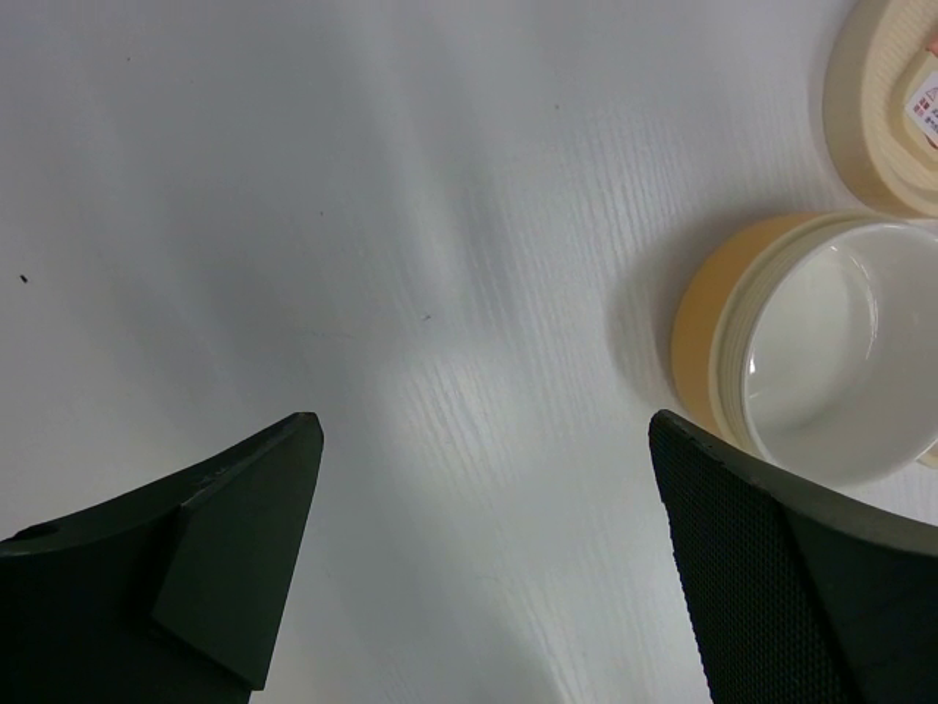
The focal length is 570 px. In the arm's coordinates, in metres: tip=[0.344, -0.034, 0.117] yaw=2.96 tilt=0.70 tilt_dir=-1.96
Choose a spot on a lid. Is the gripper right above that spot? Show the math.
Lid: at (881, 88)
Where the gripper would land: (442, 353)
Offset right in the image ≈ 0.185 m
Offset up in the image ≈ 0.109 m
Image right, in the arm's axes = (cos(yaw), sin(yaw)) = (cos(2.96), sin(2.96)) = (-0.984, 0.181)
Image up, in the arm's axes = (-sin(yaw), cos(yaw)) = (-0.181, -0.984)
Move = offset right · image right + offset up · image up = 0.185 · (-0.984, 0.181) + 0.109 · (-0.181, -0.984) = (-0.202, -0.074) m
Goal = tip + move = (0.344, -0.034) + (-0.202, -0.074) = (0.142, -0.108) m
Distance to move = √((-0.202)² + (-0.074)²) = 0.215 m
Lined up (within 0.02 m)? 0.215 ≥ 0.02, so no
